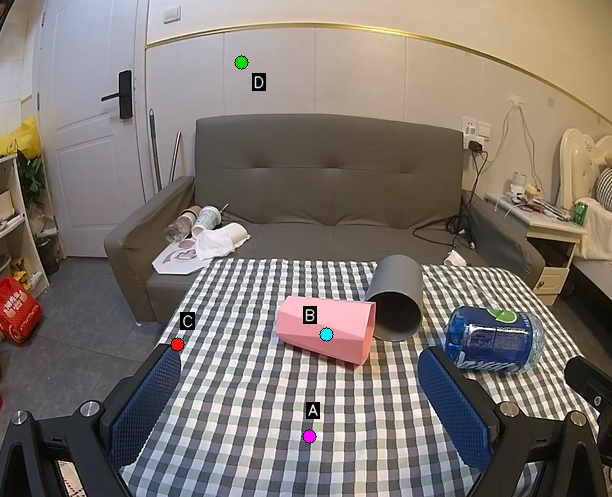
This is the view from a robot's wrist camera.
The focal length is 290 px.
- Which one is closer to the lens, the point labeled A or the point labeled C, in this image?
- The point labeled A
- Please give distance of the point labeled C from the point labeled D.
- 119.4 cm
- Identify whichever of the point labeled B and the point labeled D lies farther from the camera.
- The point labeled D
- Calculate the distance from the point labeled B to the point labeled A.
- 9.6 cm
